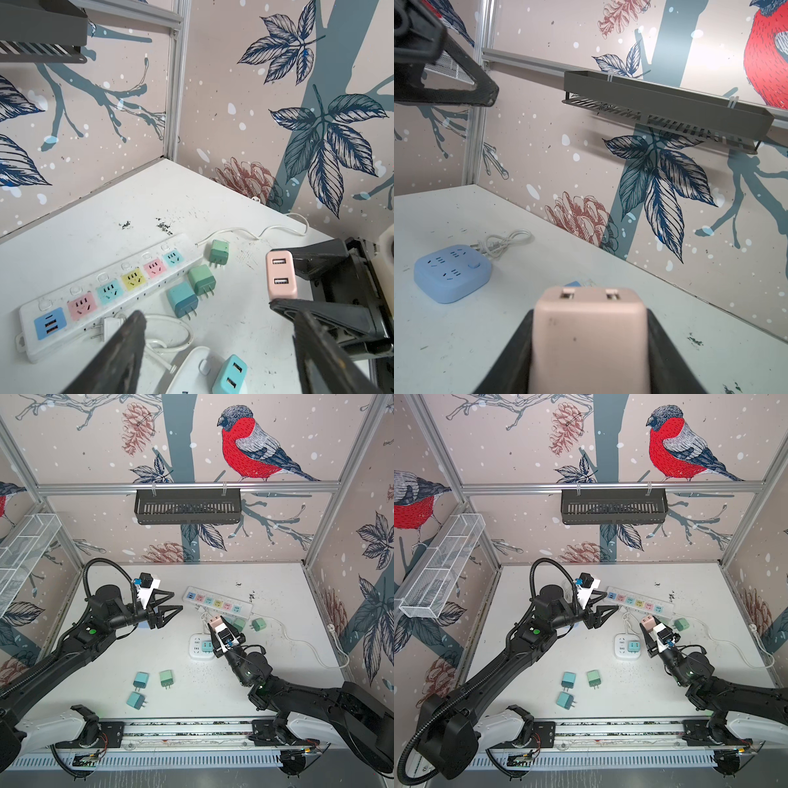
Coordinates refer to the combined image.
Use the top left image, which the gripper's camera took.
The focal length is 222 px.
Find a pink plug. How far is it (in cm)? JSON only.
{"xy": [281, 274], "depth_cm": 20.4}
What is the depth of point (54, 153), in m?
0.52
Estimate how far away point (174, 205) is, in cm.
64.2
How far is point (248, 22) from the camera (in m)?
0.58
